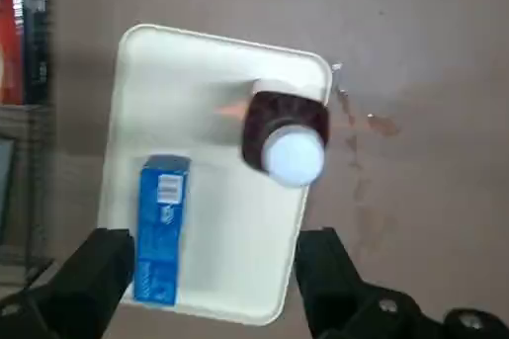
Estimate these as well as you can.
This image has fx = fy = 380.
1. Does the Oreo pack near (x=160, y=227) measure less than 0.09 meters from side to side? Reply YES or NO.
YES.
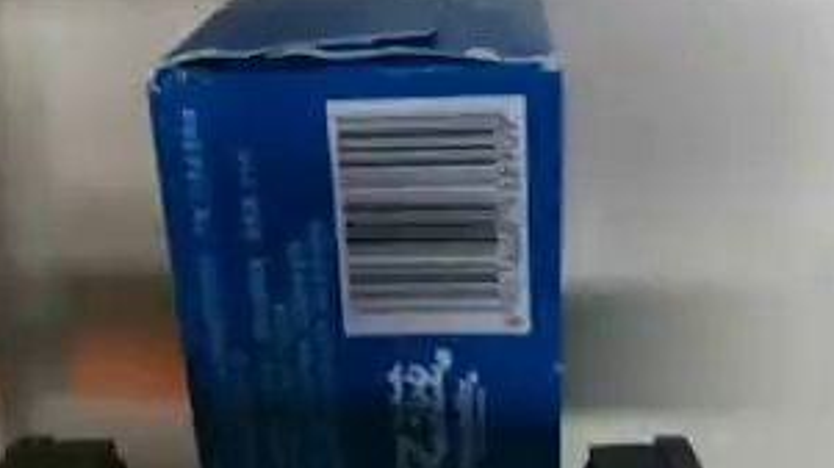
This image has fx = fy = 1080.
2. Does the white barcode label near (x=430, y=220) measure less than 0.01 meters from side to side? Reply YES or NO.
NO.
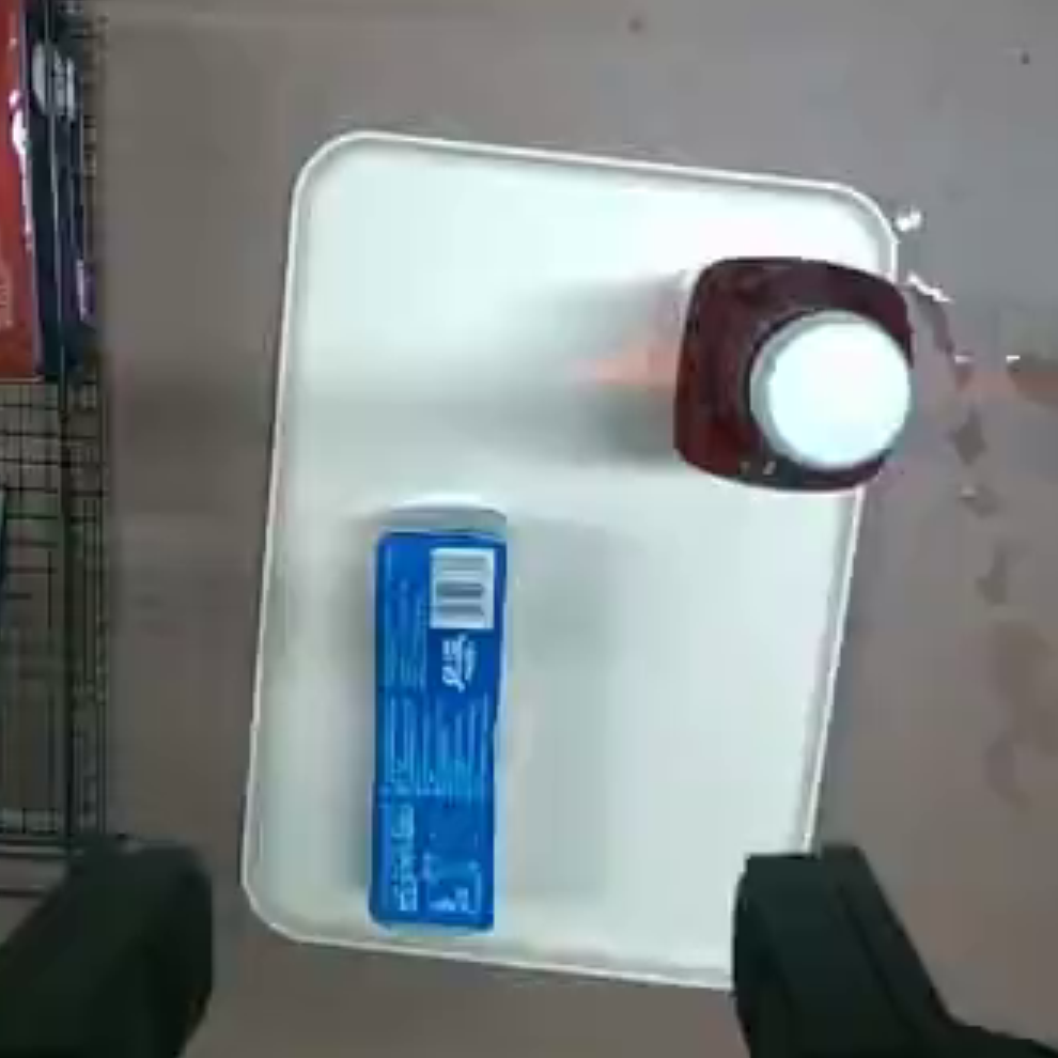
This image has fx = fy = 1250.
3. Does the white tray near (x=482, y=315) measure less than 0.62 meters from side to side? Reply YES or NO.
YES.
